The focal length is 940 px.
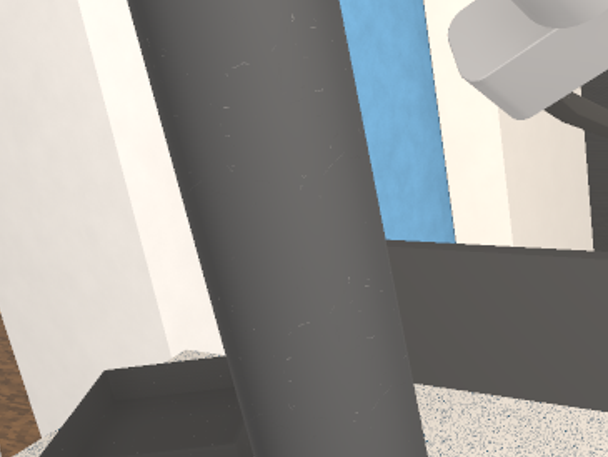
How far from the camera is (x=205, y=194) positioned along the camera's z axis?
1.291 ft

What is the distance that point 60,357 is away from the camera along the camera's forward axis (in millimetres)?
2097

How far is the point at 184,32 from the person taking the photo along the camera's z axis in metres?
0.368

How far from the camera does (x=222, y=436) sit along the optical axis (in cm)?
88.9

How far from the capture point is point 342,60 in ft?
1.282

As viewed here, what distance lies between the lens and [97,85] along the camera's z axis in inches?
67.78

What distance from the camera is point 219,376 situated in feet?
3.232

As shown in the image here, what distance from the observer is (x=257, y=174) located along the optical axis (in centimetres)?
37.9
